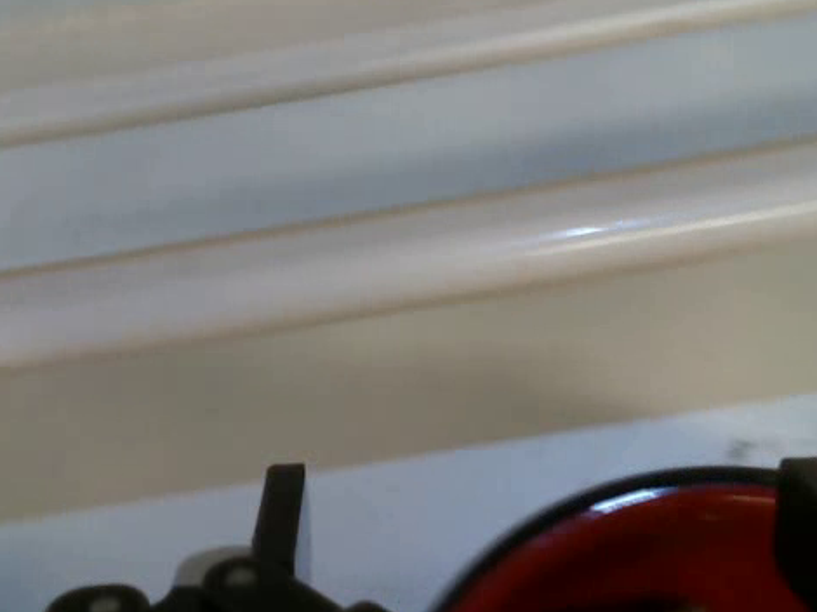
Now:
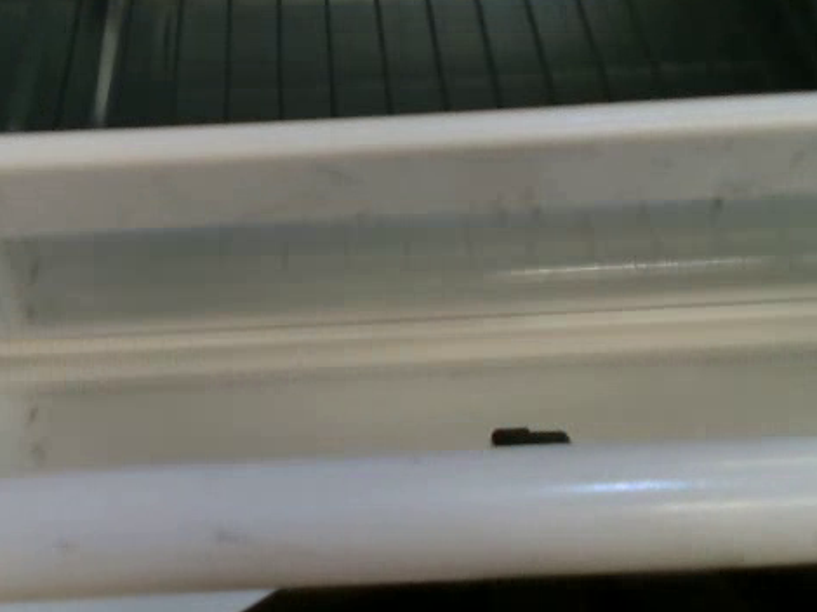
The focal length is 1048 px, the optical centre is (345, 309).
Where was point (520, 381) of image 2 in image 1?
out of view
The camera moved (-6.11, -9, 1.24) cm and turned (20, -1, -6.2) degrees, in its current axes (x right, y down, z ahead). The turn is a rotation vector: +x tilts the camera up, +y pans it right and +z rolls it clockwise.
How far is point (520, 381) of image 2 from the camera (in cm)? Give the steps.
In image 1: out of view, so can't triangulate
Estimated depth: about 42.5 cm
